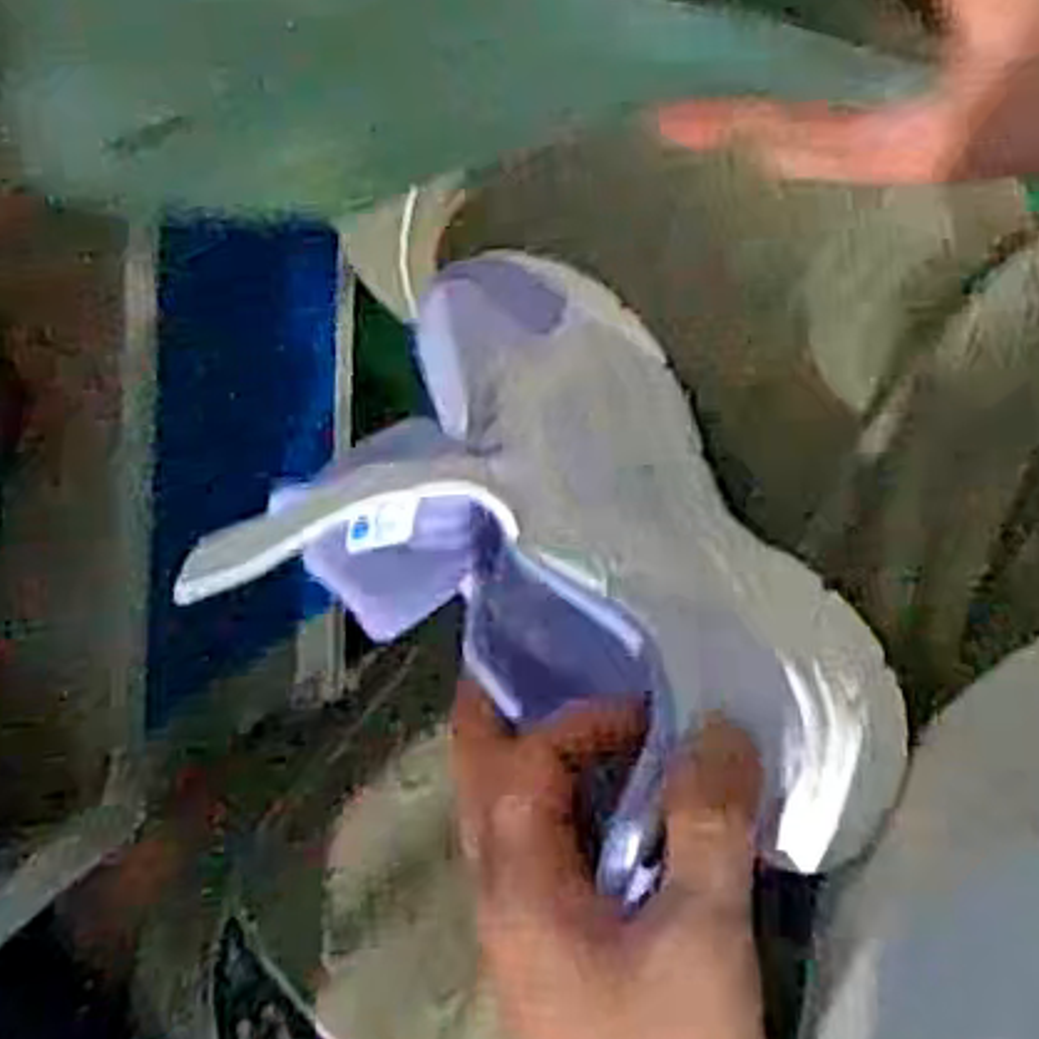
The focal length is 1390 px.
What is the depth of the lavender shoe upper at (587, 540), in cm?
47.4
